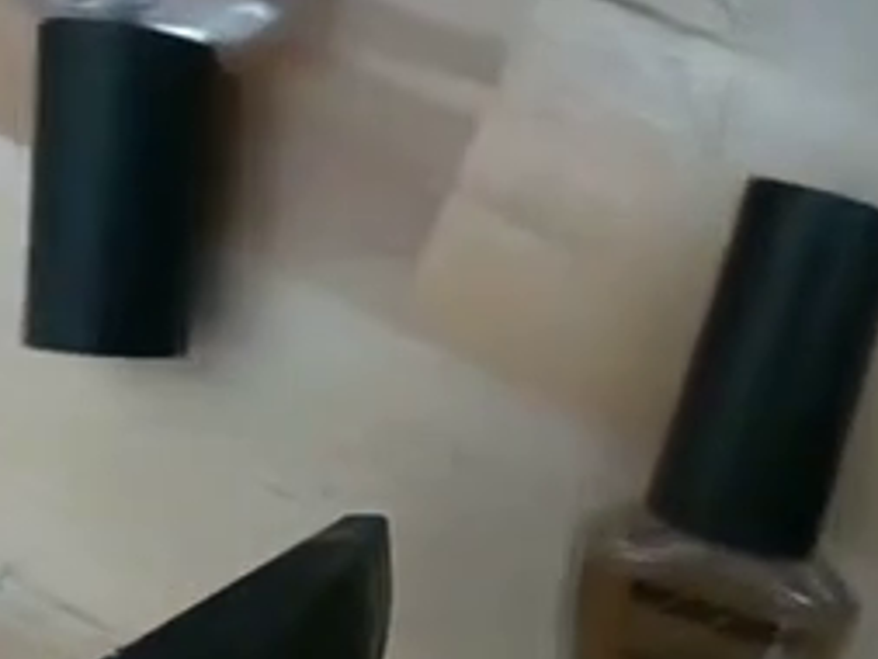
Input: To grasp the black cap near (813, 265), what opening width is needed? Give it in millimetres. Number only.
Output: 15
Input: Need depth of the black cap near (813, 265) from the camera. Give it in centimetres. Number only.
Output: 9.7
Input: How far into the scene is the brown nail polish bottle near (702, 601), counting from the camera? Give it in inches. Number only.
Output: 3.9
